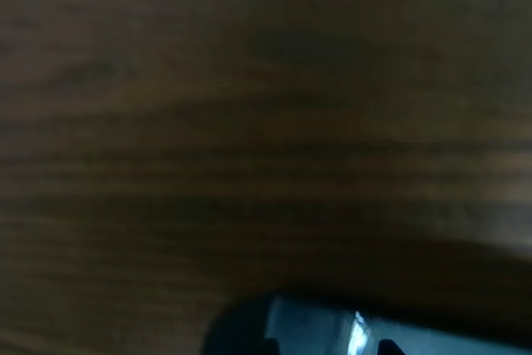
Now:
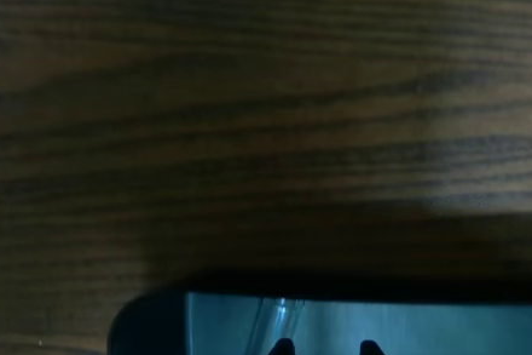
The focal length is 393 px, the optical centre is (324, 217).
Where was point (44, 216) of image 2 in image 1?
[137, 235]
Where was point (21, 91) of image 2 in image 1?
[139, 113]
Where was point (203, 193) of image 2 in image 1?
[299, 231]
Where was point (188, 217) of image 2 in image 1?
[279, 253]
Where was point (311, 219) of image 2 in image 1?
[407, 271]
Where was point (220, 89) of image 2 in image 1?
[331, 129]
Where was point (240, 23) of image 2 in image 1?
[360, 68]
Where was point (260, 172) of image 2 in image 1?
[360, 216]
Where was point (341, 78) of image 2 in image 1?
[456, 130]
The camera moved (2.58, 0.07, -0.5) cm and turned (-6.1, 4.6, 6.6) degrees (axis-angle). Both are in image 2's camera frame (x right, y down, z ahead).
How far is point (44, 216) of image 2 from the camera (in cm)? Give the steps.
In image 1: (137, 235)
Lens distortion: small
Without the rotation = (137, 235) rotated by (6.1, -4.6, -6.6) degrees = (98, 217)
Disparity in x = 98 − 44 = 54 px
Pixels from centre = 98 − 324 = -226 px
Depth = (focal length × move right − pixels from centre × move ahead) / disparity = (393 × 2.58 − (-226) × (-0.5)) / 54 = (1013.94 − 113) / 54 = 900.94 / 54 = 16.7 cm
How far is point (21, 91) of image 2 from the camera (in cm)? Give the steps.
In image 1: (139, 113)
Lens distortion: small
Without the rotation = (139, 113) rotated by (6.1, -4.6, -6.6) degrees = (78, 87)
Disparity in x = 78 − 21 = 57 px
Pixels from centre = 78 − 324 = -246 px
Depth = (focal length × move right − pixels from centre × move ahead) / disparity = (393 × 2.58 − (-246) × (-0.5)) / 57 = (1013.94 − 123) / 57 = 890.94 / 57 = 15.6 cm
